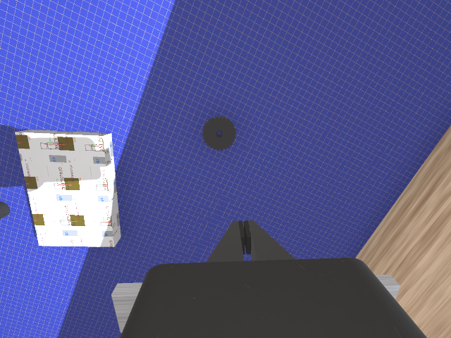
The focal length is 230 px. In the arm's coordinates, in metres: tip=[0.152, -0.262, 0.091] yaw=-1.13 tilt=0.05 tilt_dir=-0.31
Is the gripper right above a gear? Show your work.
Gear: at (219, 139)
Going straight down, the gripper lands at: (226, 154)
Offset right in the picture: about -0.009 m
Offset up in the picture: about 0.025 m
Picture right, in the arm's axes = (cos(yaw), sin(yaw)) = (cos(-1.13), sin(-1.13)) = (0.427, -0.904)
Picture up, in the arm's axes = (-sin(yaw), cos(yaw)) = (0.904, 0.427)
Move = offset right * picture right + offset up * picture up = -0.009 * (0.427, -0.904) + 0.025 * (0.904, 0.427) = (0.019, 0.019) m
New position = tip + move = (0.152, -0.262) + (0.019, 0.019) = (0.171, -0.243) m
Length of the move = sqrt(0.019^2 + 0.019^2) = 0.027 m
Lined up (within 0.02 m)? 0.027 >= 0.02, so no
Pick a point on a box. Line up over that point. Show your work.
Box: at (71, 186)
Going straight down, the gripper lands at: (226, 154)
Offset right in the picture: about -0.201 m
Offset up in the picture: about -0.029 m
Picture right, in the arm's axes = (cos(yaw), sin(yaw)) = (cos(-1.13), sin(-1.13)) = (0.427, -0.904)
Picture up, in the arm's axes = (-sin(yaw), cos(yaw)) = (0.904, 0.427)
Move = offset right * picture right + offset up * picture up = -0.201 * (0.427, -0.904) + (-0.029) * (0.904, 0.427) = (-0.112, 0.169) m
New position = tip + move = (0.152, -0.262) + (-0.112, 0.169) = (0.040, -0.093) m
Length of the move = sqrt((-0.112)^2 + 0.169^2) = 0.203 m
Lined up already (within 0.02 m)? 0.203 >= 0.02, so no
